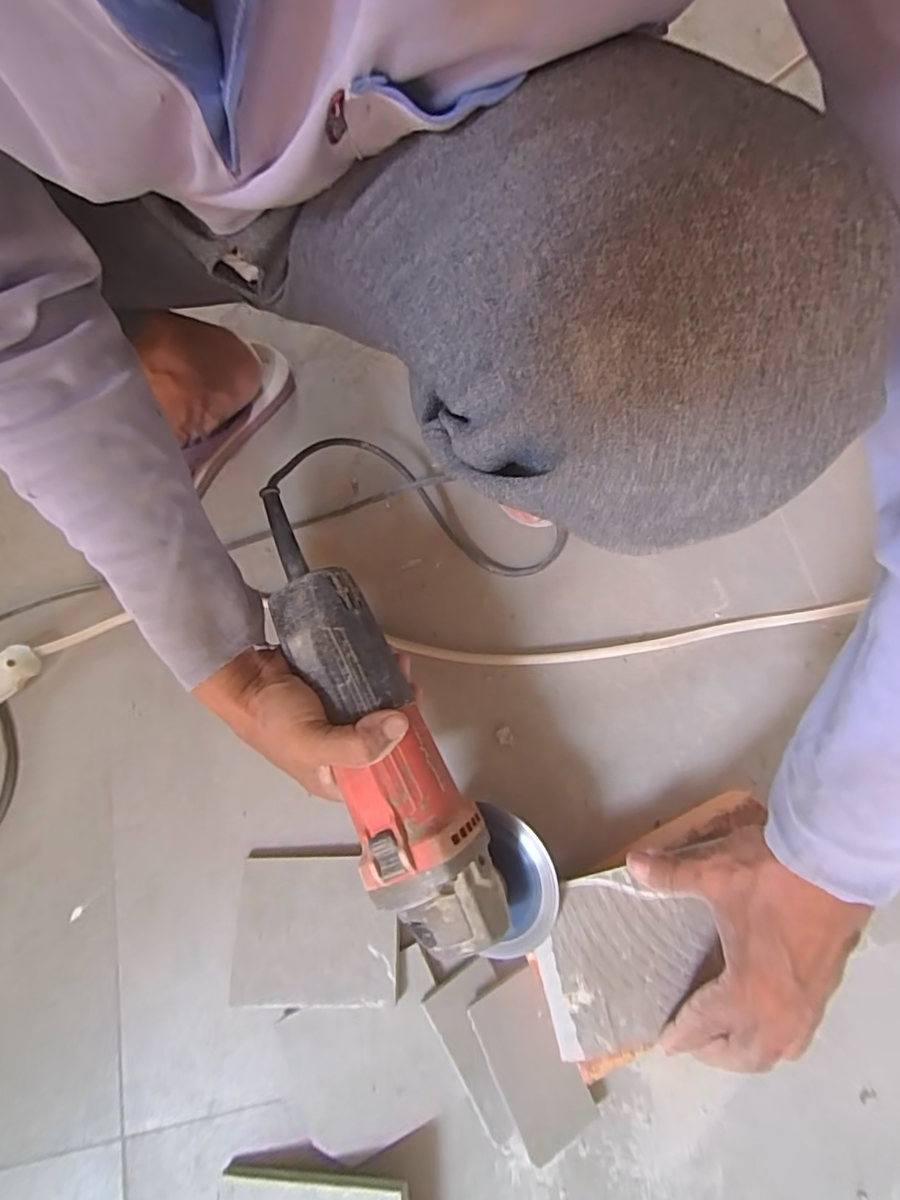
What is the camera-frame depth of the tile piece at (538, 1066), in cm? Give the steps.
Opposite edges: (497, 983), (569, 1145)
Physical size across the line of sight: about 11.6 cm
Apparent size = sqrt((569 - 497)^2 + (1145 - 983)^2) = 177 px
Focal length: about 560 px
Depth = focal length * physical size / apparent size = 560 * 11.6 / 177 = 36.7 cm
